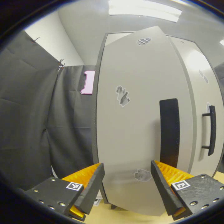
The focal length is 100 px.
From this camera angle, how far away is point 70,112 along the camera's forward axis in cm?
101.8

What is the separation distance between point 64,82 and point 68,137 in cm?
73.5

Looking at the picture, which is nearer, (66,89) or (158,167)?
(158,167)

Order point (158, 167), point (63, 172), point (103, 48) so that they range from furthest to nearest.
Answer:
point (63, 172) → point (103, 48) → point (158, 167)

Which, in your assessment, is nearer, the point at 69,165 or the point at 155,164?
the point at 155,164

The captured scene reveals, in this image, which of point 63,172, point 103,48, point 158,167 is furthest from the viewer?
point 63,172

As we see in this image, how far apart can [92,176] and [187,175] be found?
0.385ft

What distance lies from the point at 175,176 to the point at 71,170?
3.992ft

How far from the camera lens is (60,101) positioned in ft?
3.394

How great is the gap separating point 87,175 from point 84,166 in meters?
1.049

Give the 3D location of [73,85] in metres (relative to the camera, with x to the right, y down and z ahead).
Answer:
(-0.464, -0.348, 1.081)

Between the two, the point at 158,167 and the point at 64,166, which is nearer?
the point at 158,167

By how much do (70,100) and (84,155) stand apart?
700 mm

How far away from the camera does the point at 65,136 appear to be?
0.965 meters

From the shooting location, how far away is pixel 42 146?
33.34 inches

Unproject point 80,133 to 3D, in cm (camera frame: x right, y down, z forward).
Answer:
(-33.5, 24.6, 97.6)

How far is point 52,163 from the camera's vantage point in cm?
90.0

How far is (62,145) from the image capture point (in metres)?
0.951

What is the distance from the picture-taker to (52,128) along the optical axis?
0.968 m

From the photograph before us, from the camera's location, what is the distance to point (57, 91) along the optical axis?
105.2cm

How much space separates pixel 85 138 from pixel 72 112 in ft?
1.101

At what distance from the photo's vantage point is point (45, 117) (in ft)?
3.118

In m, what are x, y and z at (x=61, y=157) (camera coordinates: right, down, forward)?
(-0.599, 0.578, 0.927)
